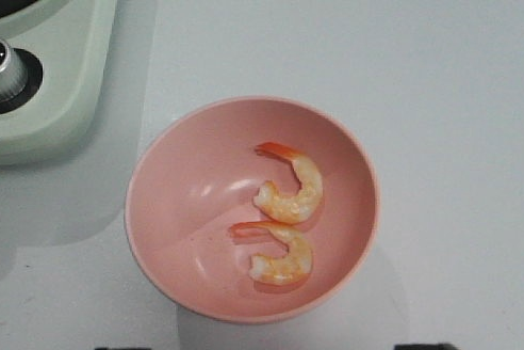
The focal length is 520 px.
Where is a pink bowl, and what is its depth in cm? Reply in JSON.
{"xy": [197, 178], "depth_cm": 32.1}
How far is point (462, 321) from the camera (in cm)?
30.3
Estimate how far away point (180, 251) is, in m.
0.31
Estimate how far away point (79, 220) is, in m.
0.35
